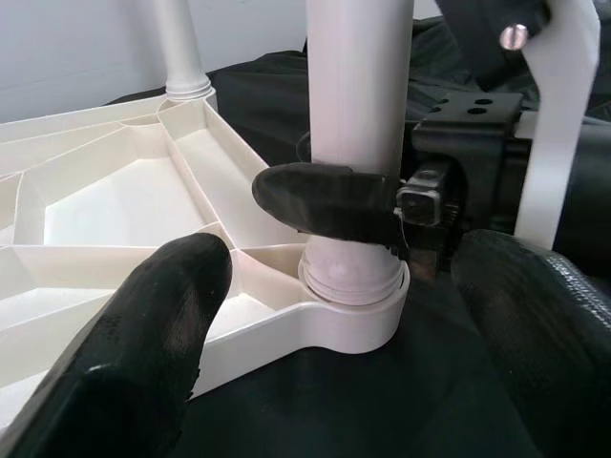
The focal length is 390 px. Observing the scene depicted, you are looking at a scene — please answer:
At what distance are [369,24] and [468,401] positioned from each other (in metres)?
0.16

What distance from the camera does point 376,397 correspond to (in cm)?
18.0

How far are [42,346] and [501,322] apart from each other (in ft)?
0.60

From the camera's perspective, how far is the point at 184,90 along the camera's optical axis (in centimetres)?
36.6

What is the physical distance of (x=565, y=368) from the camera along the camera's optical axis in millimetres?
62

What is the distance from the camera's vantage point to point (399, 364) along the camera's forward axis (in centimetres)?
19.3

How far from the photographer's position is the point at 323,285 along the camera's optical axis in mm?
171

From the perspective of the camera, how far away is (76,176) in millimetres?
292

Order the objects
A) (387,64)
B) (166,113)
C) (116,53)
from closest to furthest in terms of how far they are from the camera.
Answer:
(387,64), (166,113), (116,53)

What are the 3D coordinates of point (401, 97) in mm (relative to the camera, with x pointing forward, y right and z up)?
(129, 31, 44)

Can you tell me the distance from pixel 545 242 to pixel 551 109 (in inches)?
1.39

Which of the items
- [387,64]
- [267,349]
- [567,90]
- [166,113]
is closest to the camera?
[567,90]

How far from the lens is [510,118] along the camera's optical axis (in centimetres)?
10.8

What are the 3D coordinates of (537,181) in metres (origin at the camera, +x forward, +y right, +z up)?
(0.098, 0.058, 0.013)

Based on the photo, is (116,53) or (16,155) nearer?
(16,155)

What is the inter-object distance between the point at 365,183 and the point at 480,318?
5.4cm

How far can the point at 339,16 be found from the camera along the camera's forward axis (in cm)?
11.3

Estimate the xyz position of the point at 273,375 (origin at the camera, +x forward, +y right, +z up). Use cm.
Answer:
(18.8, -1.7, -7.0)

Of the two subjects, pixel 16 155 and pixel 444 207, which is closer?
pixel 444 207

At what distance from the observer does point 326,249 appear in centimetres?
16.2

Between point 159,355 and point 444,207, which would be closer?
point 159,355

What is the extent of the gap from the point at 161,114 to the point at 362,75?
26.4 centimetres

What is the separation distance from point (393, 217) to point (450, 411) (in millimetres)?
107
